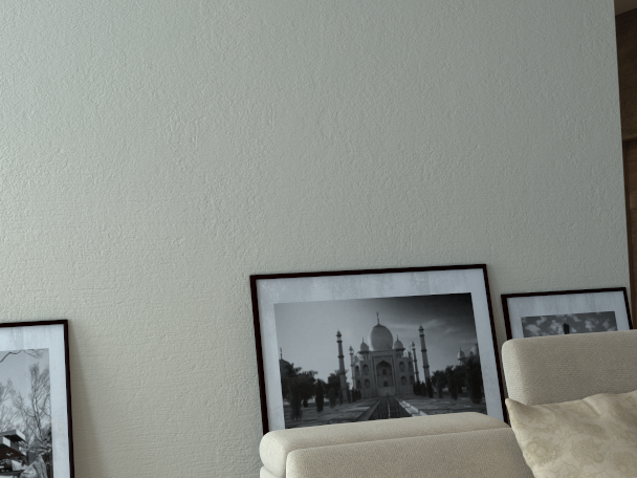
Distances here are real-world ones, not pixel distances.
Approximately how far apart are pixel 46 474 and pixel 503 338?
87.9 inches

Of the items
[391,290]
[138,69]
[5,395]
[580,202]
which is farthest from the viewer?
[580,202]

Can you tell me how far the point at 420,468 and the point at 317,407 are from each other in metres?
1.50

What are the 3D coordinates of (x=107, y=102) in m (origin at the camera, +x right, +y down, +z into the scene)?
(-0.92, -0.60, 3.98)

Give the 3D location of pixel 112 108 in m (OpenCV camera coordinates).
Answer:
(-0.90, -0.57, 3.99)

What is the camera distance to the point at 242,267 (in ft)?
13.7

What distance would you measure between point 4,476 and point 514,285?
252 centimetres

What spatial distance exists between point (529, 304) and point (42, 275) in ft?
7.64

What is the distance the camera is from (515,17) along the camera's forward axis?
4675 millimetres

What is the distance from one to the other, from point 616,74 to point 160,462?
9.76 ft

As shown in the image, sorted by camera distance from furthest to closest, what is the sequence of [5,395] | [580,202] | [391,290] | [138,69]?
[580,202]
[391,290]
[138,69]
[5,395]

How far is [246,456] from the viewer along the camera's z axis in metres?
4.17

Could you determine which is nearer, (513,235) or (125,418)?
(125,418)

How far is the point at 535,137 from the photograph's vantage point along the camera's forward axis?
4700 mm

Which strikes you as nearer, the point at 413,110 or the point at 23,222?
the point at 23,222

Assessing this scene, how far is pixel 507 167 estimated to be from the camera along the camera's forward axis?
15.2 ft

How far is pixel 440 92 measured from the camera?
4525mm

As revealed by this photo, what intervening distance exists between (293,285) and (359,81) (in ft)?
3.33

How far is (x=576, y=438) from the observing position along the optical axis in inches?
107

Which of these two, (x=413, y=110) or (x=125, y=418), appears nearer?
(x=125, y=418)

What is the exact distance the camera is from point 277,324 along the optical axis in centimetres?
417

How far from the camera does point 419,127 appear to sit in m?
4.49

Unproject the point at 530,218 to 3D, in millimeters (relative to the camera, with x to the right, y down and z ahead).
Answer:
(1041, -103, 4681)
